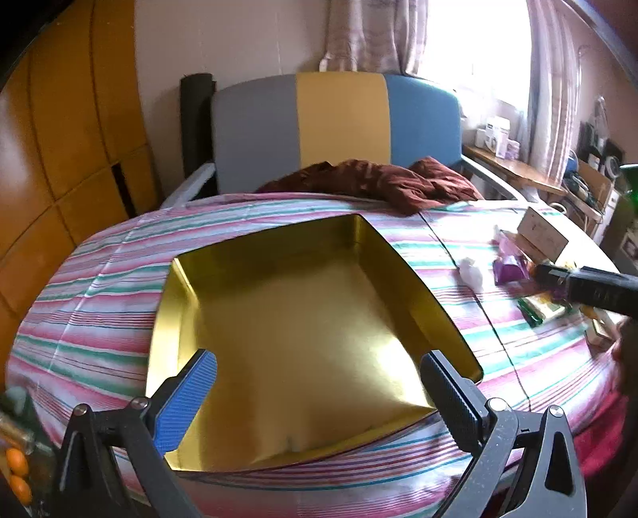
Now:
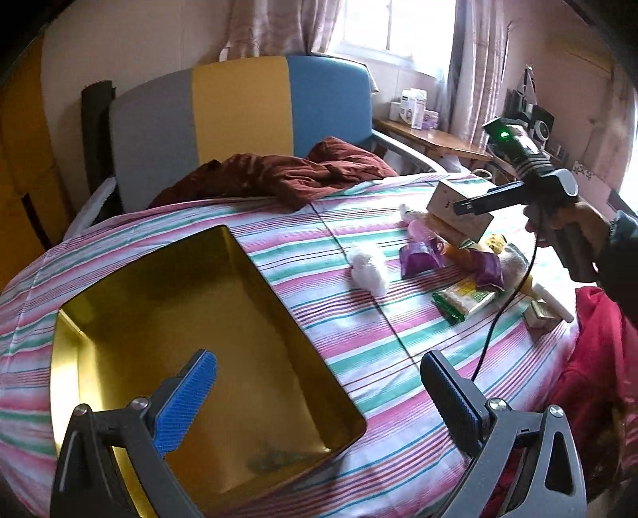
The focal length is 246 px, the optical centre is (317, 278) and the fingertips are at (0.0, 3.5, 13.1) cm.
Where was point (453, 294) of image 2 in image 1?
[535, 301]
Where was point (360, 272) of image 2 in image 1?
[467, 271]
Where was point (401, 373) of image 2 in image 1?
[494, 355]
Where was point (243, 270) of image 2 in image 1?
[375, 255]
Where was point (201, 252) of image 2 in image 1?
[326, 235]
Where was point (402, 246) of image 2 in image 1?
[495, 259]
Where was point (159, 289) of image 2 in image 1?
[271, 262]
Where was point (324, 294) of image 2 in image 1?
[437, 285]
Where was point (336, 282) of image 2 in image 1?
[446, 278]
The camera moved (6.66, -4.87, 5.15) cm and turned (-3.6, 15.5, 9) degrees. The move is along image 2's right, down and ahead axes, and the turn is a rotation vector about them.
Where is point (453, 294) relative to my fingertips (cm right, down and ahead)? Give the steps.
Match in image 1: (535, 301)
Lens distortion: too large to triangulate
Depth ≈ 27.6 cm
Right of the camera ≈ 17.2 cm
Down from the camera ≈ 2.0 cm
Offset = (right, down, depth) - fingertips = (17.2, 2.0, 27.6) - (0.0, 3.5, 13.1) = (17.2, -1.5, 14.5) cm
Would the fingertips close on that exact spot? no
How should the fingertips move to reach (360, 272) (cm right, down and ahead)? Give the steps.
Match in image 1: (467, 271)
Lens distortion: too large to triangulate
Depth ≈ 28.7 cm
Right of the camera = (x - centre x) × depth / focal length = (360 - 317) × 28.7 / 246 = 5.0 cm
Down from the camera = (y - centre y) × depth / focal length = (272 - 278) × 28.7 / 246 = -0.7 cm
Offset = (right, down, depth) - fingertips = (5.0, -0.7, 28.7) - (0.0, 3.5, 13.1) = (5.0, -4.2, 15.6) cm
Would the fingertips close on that exact spot? no
